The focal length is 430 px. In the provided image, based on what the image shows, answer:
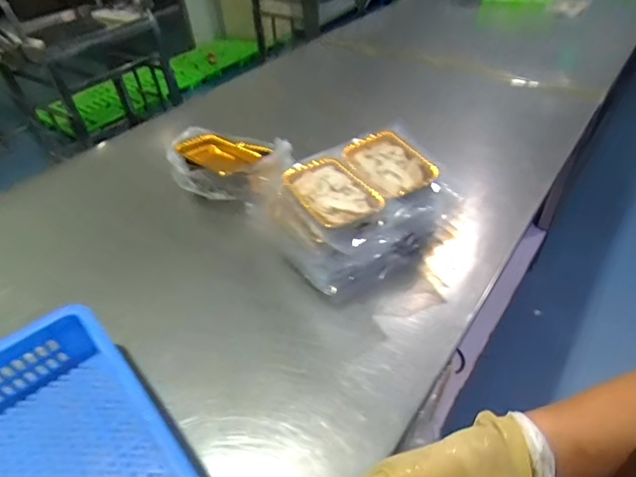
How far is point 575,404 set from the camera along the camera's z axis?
0.34 meters

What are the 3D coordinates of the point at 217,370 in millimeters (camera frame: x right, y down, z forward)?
(-156, 205, 664)

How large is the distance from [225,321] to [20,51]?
2.05 meters

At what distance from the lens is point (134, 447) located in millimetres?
571

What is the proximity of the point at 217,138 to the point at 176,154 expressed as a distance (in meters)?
0.13

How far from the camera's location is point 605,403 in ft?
1.10

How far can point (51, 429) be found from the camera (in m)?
0.60

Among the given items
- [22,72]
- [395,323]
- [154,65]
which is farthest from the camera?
[154,65]

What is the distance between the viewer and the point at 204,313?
2.474 ft

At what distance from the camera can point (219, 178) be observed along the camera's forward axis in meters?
0.92

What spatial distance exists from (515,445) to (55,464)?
0.57 m

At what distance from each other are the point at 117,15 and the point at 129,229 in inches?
73.68

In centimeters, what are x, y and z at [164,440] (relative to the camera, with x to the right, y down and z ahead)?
(-17.3, 22.7, 48.1)

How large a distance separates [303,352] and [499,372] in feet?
4.67

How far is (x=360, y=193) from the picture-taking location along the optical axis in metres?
0.76

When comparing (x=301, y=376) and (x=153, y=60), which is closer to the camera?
(x=301, y=376)

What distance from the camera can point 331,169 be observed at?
0.82 meters

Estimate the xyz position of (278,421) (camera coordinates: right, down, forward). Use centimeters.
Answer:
(-5.4, 25.3, 59.3)

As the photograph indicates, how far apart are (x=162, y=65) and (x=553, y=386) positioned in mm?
2541

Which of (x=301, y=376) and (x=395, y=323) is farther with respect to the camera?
(x=395, y=323)

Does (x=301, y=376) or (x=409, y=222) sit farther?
(x=409, y=222)

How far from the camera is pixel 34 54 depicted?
6.565 feet

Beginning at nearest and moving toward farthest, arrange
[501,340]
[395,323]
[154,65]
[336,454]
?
1. [336,454]
2. [395,323]
3. [501,340]
4. [154,65]
